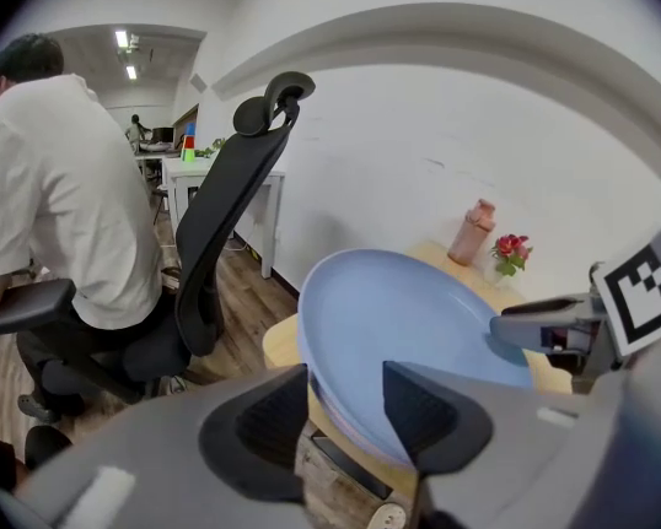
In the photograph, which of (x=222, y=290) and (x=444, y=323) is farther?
(x=222, y=290)

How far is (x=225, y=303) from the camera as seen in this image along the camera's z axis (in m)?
1.106

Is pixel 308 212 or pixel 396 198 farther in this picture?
pixel 308 212

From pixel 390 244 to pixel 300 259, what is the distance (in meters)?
0.590

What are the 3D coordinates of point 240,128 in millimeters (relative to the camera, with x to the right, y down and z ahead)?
(-267, -401, 448)

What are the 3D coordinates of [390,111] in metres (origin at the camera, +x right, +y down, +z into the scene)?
(0.208, -0.568, 0.548)

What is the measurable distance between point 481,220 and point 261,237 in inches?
52.17

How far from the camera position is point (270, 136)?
1.250ft

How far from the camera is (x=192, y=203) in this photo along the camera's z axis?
0.474 metres

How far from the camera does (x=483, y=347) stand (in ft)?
0.459

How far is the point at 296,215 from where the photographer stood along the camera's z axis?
1.035m

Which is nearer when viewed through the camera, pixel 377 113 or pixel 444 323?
pixel 444 323

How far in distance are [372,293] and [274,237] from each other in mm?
1180

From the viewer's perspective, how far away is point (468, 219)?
395 millimetres

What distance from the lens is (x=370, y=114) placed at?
1.974 feet

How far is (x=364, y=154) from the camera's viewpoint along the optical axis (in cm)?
66.7

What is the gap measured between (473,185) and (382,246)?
1.264ft

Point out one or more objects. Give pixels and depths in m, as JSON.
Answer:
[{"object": "blue plate", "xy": [413, 325], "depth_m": 0.151}]
